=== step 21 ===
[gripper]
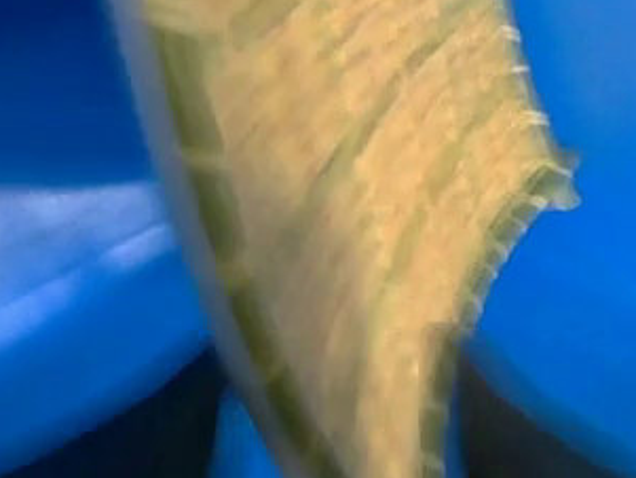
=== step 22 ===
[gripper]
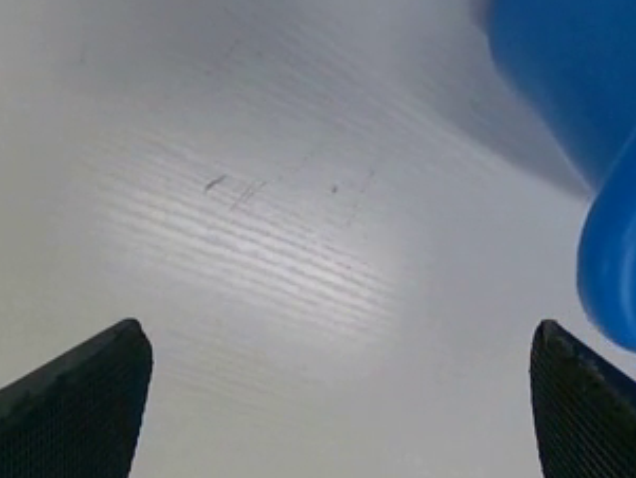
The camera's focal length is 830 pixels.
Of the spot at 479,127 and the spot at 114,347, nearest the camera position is the spot at 114,347.
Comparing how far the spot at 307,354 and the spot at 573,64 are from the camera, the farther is the spot at 307,354.
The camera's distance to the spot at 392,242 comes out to 36 cm.
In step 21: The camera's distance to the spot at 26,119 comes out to 19 cm.
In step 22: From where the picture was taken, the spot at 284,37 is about 29 cm away.
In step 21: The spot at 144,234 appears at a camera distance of 23 cm.
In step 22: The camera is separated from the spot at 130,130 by 30 cm.
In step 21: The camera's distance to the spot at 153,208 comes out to 23 cm.
